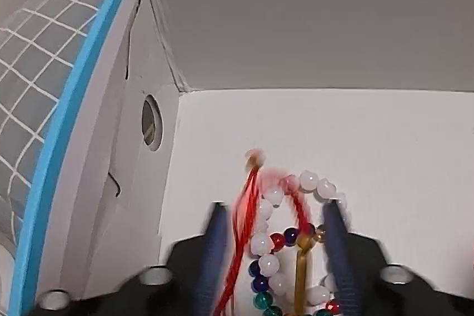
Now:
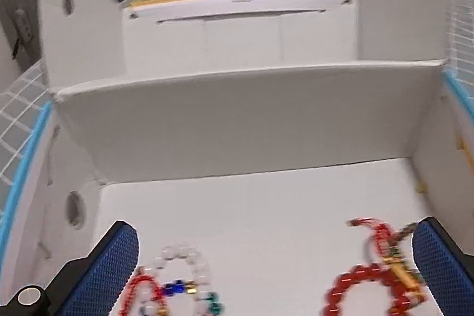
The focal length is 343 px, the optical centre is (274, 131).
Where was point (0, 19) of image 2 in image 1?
out of view
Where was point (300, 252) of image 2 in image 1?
[447, 189]
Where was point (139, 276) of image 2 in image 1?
[248, 218]
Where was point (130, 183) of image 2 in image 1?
[221, 91]
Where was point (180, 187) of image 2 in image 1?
[291, 98]
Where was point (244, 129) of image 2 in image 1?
[396, 28]
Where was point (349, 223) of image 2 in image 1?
out of view
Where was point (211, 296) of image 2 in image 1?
hidden
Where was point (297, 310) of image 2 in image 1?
[450, 261]
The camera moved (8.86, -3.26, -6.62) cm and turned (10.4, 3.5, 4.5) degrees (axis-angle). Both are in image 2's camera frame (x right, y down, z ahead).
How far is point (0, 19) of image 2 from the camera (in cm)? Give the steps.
Same point in image 1: out of view, so can't triangulate
Depth by eye ≈ 65.4 cm
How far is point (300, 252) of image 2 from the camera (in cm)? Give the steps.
Same point in image 1: (447, 189)
Lens distortion: too large to triangulate
Depth by eye ≈ 27.5 cm
